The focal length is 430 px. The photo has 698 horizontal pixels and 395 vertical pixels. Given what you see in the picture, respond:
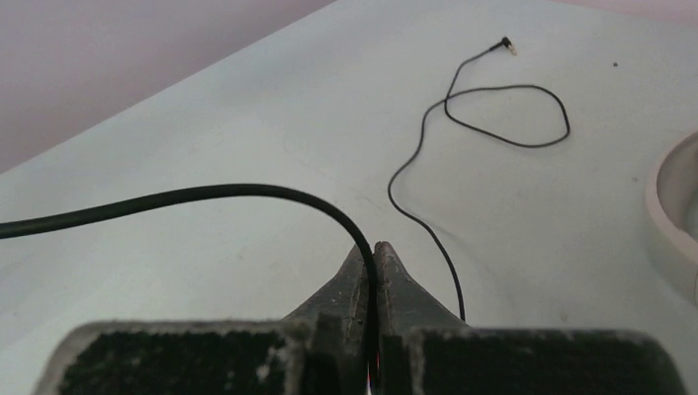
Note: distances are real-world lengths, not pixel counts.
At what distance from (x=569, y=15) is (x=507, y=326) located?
1.379 ft

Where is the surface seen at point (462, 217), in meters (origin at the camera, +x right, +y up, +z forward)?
(0.086, -0.015, 0.318)

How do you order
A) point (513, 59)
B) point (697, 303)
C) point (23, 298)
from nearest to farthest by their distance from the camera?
point (697, 303) < point (23, 298) < point (513, 59)

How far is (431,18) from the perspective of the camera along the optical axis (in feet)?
1.85

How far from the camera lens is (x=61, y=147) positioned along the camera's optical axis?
526 millimetres

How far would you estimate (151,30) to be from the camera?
0.61m

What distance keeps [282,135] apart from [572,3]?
39.6cm

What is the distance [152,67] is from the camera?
630 millimetres

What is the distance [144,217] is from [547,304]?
34.3 cm

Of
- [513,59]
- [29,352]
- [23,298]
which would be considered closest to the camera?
[29,352]

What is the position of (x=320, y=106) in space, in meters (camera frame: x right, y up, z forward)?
(-0.030, 0.100, 0.469)

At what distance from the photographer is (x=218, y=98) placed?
52.9cm

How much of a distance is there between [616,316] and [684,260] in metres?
0.05

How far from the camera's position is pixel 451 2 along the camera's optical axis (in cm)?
58.6

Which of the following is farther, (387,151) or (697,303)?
(387,151)

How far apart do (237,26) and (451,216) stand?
0.52 metres

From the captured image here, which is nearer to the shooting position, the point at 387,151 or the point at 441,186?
the point at 441,186

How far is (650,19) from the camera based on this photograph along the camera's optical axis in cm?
45.0

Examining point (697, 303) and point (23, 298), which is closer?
point (697, 303)

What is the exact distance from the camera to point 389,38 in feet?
1.80

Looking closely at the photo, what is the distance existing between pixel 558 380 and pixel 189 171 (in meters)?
0.44

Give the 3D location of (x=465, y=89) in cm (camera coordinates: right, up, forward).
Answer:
(12.0, 11.2, 43.4)

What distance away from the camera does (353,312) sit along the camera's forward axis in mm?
85
